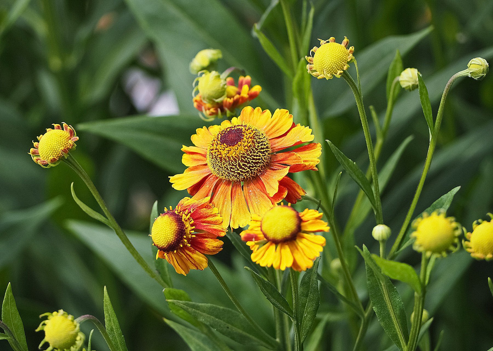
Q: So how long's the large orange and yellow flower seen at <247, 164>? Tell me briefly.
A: I'd guess 0.048 metres.
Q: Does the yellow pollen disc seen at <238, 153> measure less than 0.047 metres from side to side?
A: Yes
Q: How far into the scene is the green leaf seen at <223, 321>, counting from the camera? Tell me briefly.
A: Roughly 0.245 metres from the viewpoint.
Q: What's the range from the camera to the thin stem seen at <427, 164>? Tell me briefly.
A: 0.230 metres, roughly.
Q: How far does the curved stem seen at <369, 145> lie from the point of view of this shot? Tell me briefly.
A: Estimated at 0.226 metres.
